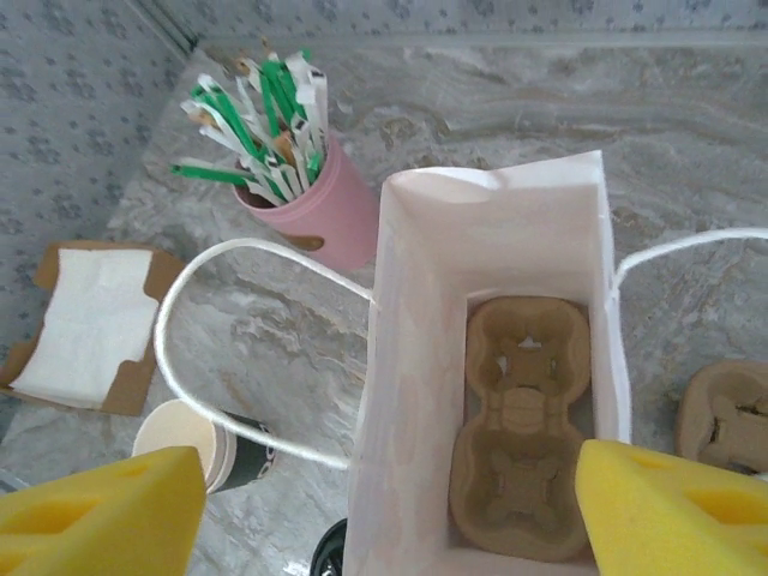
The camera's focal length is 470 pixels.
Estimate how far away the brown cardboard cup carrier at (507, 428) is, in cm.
36.4
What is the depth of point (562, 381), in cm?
40.5
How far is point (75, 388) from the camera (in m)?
0.599
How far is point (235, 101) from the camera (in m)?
0.379
